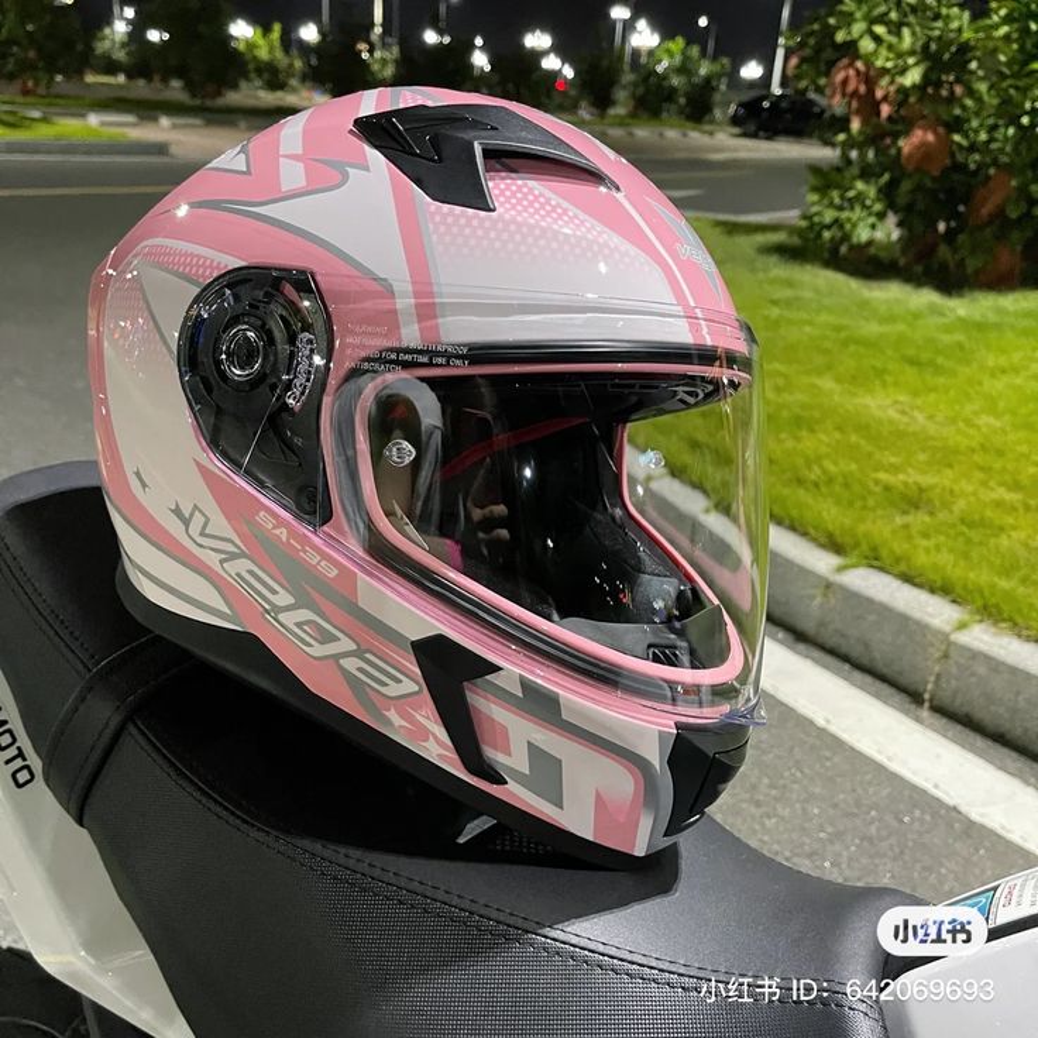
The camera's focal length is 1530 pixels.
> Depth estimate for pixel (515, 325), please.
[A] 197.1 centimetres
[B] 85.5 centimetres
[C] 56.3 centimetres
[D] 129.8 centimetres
C
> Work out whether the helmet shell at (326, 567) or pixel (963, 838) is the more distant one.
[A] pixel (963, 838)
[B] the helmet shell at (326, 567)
A
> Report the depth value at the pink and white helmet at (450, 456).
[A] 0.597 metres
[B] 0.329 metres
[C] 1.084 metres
A
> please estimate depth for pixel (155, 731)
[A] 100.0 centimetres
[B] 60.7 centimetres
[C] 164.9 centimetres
B
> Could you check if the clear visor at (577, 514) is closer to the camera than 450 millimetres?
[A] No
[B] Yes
A
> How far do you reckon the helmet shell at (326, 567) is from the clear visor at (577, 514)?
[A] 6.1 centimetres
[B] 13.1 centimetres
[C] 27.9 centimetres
B
